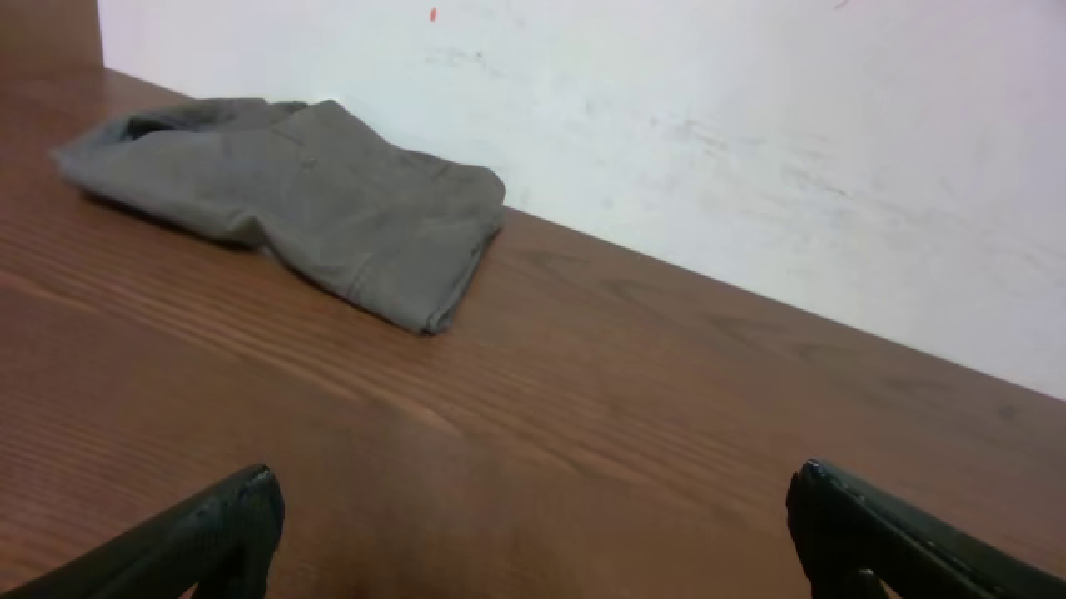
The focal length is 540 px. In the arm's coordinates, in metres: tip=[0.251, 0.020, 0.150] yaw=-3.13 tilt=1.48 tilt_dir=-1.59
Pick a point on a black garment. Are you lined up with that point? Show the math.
Black garment: at (275, 175)
Going straight down, the gripper lands: below the picture
Gap right in the picture ≈ -0.181 m
Gap up in the picture ≈ 0.361 m
Picture right, in the arm's axes = (cos(yaw), sin(yaw)) = (cos(-3.13), sin(-3.13)) = (-1.000, -0.012)
Picture up, in the arm's axes = (-sin(yaw), cos(yaw)) = (0.012, -1.000)
Move = gap right · picture right + gap up · picture up = -0.181 · (-1.000, -0.012) + 0.361 · (0.012, -1.000) = (0.185, -0.359) m
Target = tip + move = (0.251, 0.020) + (0.185, -0.359) = (0.436, -0.339) m
Distance to move = √(0.185² + (-0.359)²) = 0.404 m
Lined up (within 0.02 m)? 0.404 ≥ 0.02, so no
